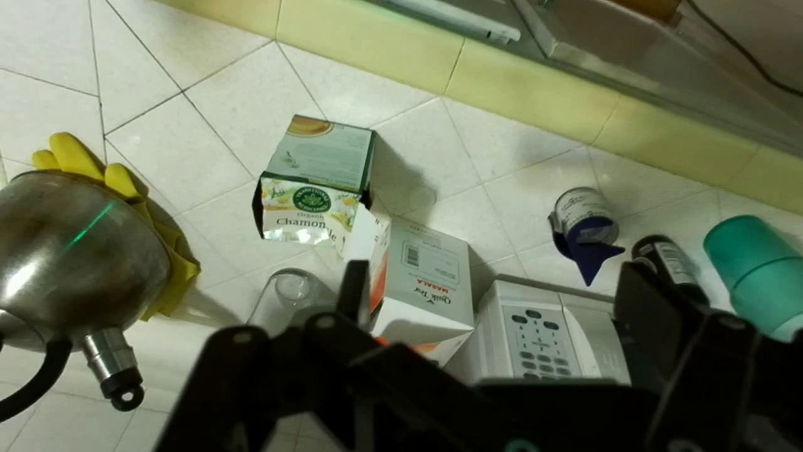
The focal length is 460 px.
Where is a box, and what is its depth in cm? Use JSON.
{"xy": [310, 193], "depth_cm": 36.5}
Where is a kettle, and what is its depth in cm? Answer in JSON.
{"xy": [85, 261], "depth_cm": 44.4}
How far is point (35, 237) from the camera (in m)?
0.427
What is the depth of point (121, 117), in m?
0.452
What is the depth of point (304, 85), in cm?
42.3
